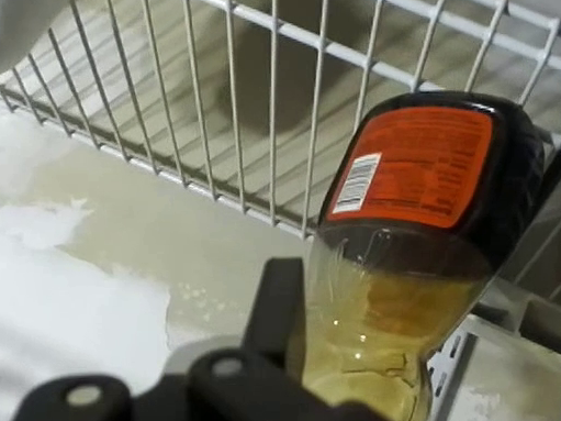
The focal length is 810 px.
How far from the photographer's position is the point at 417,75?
15.05 inches

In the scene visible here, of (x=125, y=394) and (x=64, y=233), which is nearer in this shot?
(x=125, y=394)

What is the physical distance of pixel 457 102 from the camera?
1.210 feet

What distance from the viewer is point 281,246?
635 millimetres

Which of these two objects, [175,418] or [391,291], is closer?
[175,418]

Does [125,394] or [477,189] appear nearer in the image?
[125,394]

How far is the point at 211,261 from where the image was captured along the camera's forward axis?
0.632m

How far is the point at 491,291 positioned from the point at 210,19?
249mm

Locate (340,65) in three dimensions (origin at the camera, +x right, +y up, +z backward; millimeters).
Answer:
(32, 75, -415)

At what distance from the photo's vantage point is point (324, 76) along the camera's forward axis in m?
0.435

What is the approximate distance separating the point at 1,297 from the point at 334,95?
0.318m

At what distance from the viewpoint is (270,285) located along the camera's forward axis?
0.477 ft

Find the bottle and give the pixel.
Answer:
(411,174)

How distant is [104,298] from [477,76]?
361mm

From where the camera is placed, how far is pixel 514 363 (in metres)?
0.583

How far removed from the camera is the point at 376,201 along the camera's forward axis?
0.364 metres

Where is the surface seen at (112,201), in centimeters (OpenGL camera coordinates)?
(-13.0, 0.7, -65.4)

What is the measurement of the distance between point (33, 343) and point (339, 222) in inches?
12.69
